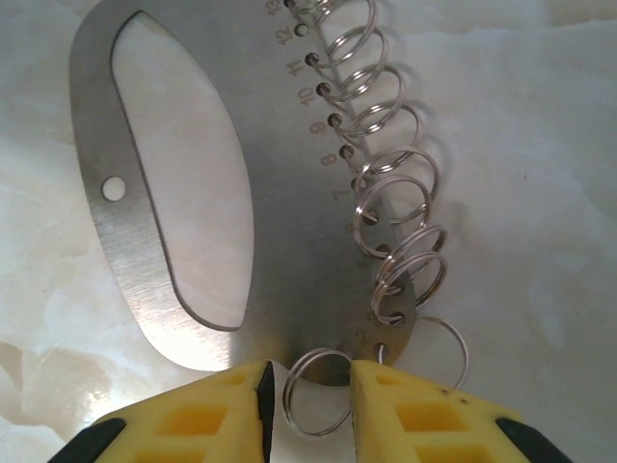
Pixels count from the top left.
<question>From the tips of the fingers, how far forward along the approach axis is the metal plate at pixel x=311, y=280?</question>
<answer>That'd be 0.9 inches.</answer>
